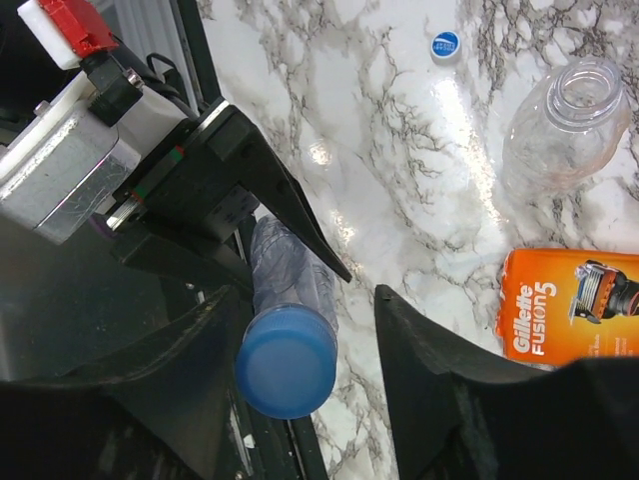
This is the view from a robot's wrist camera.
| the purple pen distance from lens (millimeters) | can't see any purple pen |
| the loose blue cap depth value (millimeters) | 387 |
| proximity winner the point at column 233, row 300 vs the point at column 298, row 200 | point at column 233, row 300 |
